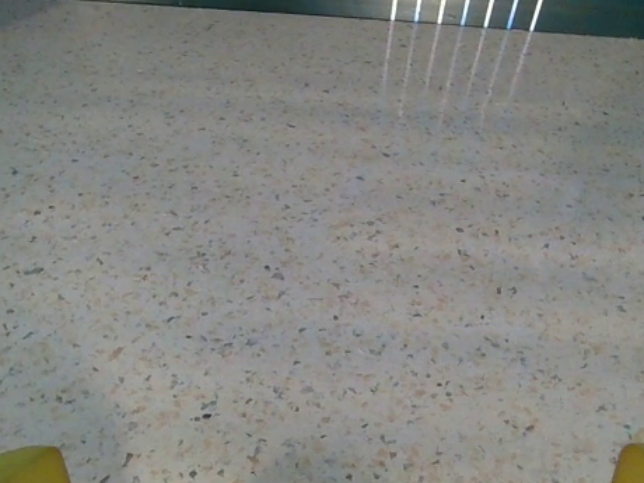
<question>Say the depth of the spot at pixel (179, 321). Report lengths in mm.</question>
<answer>213</answer>
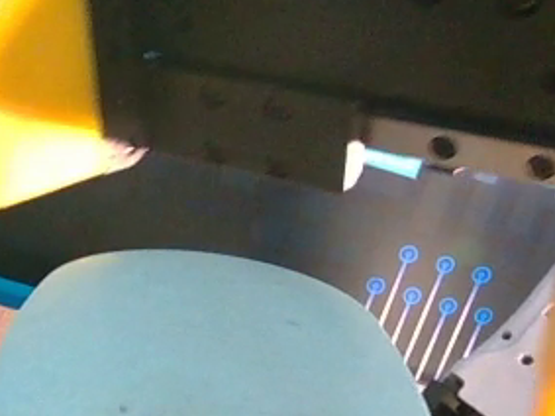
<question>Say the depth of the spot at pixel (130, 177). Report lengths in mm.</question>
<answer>689</answer>
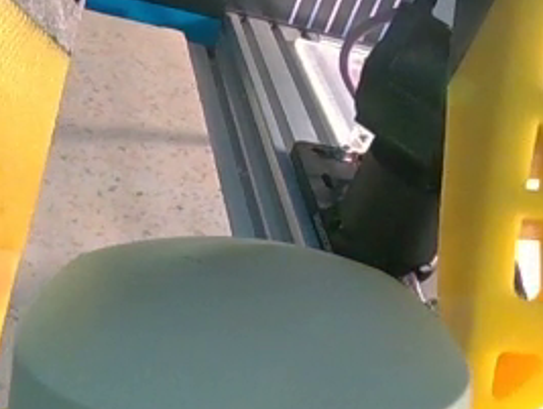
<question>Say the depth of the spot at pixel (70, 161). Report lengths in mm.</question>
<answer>444</answer>
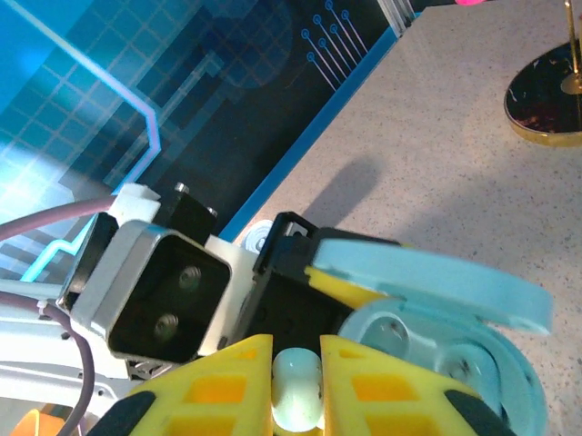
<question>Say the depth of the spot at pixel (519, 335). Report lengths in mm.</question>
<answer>334</answer>
